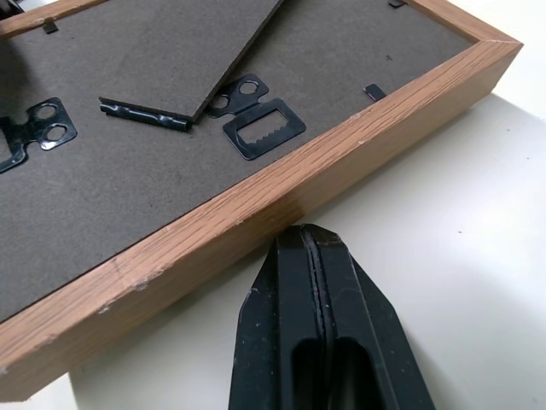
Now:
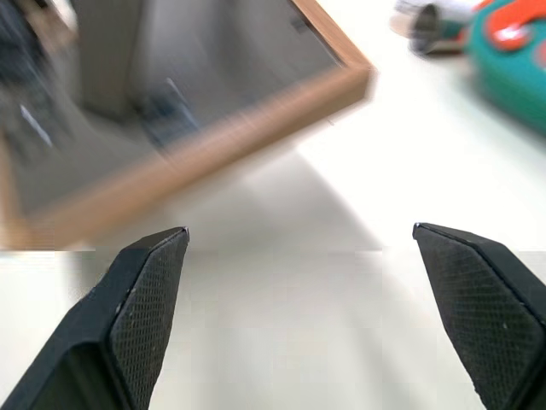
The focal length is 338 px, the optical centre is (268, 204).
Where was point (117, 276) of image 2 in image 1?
on the gripper
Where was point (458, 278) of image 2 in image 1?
on the gripper
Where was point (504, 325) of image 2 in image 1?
on the gripper
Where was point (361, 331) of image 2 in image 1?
out of view
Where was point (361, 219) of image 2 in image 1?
out of view
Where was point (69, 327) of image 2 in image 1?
on the gripper
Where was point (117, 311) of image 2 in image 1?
on the gripper
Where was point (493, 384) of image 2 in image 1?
on the gripper
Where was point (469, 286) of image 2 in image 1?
on the gripper
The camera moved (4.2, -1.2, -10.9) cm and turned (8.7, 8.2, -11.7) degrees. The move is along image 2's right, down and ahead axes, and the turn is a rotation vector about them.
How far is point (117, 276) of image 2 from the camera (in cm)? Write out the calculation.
Match in image 1: it moves with the camera, so can't triangulate
Estimated depth: about 6.8 cm
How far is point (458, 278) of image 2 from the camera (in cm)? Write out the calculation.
Match in image 1: it moves with the camera, so can't triangulate
Estimated depth: about 8.1 cm
